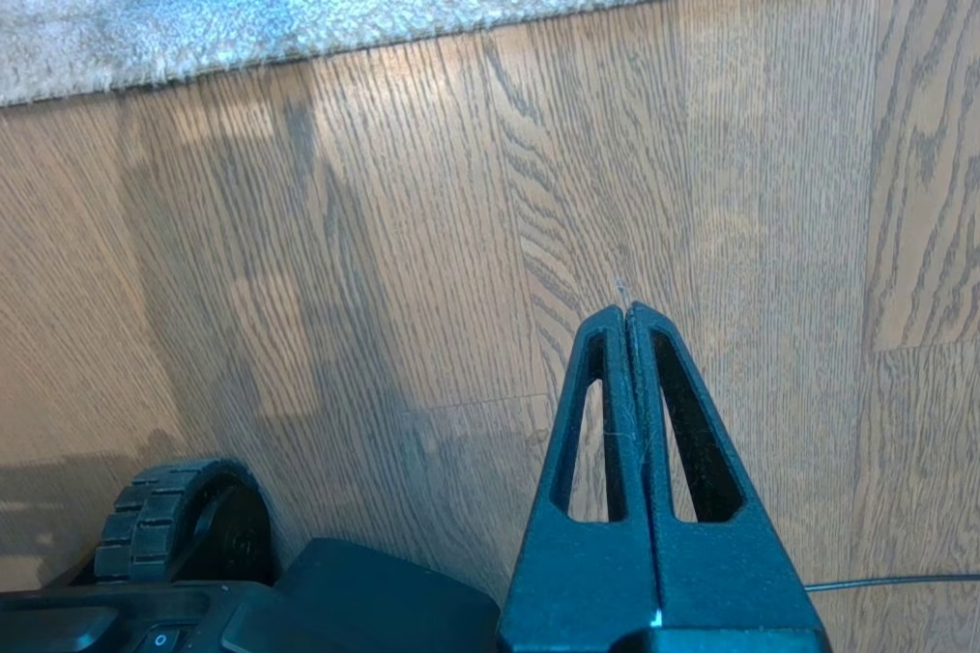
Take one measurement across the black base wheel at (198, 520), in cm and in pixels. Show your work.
True size ≈ 12.3 cm
Edges: (105, 520), (268, 520)
Size in pixels = 268 − 105 = 163 px
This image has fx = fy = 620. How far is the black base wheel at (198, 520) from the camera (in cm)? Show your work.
Depth = focal length × true size / size in pixels = 620 × 12.3 / 163 = 46.8 cm
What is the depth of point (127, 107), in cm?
41.8
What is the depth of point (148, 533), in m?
0.432
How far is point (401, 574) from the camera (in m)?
0.518
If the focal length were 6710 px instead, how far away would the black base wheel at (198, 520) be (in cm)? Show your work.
Depth = focal length × true size / size in pixels = 6710 × 12.3 / 163 = 506.3 cm
